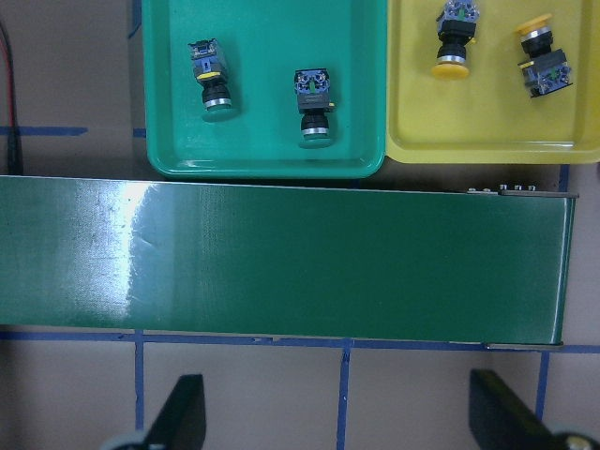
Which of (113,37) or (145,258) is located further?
(113,37)

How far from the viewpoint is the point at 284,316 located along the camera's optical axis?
1.462 feet

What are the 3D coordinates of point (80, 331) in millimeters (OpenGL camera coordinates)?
(-266, -129, -510)

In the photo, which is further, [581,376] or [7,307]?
[581,376]

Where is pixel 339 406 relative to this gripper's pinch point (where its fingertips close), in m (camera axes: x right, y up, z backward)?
(0.030, -0.163, -0.363)

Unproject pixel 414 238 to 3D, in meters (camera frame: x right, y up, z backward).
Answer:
(0.110, -0.017, -0.436)

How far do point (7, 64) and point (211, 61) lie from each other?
236 millimetres

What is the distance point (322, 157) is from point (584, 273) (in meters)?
0.338

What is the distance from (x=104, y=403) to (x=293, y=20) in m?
0.498

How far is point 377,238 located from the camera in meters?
0.436

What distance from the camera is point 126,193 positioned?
1.401ft

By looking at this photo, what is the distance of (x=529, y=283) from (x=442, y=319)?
0.311ft

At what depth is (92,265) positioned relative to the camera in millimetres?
436

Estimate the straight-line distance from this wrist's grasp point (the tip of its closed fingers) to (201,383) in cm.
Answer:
4.9

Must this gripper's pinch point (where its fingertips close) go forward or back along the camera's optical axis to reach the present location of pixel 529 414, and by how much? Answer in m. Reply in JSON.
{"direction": "back", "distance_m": 0.043}

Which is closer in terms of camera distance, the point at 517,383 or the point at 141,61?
the point at 141,61

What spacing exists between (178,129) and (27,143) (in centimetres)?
17.3

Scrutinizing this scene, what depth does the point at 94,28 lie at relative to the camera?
474 mm

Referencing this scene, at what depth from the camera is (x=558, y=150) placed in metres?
0.470

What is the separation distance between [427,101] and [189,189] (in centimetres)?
27.6

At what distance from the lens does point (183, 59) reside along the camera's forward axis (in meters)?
0.475

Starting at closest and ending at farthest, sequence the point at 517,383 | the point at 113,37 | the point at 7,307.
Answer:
the point at 7,307 → the point at 113,37 → the point at 517,383

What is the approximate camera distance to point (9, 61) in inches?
18.76

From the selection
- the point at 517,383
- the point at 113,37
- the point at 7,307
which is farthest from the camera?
the point at 517,383

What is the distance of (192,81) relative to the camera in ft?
1.569

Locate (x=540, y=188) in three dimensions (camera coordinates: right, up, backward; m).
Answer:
(0.270, 0.038, -0.498)

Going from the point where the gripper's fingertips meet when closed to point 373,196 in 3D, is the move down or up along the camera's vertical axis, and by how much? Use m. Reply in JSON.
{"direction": "up", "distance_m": 0.086}
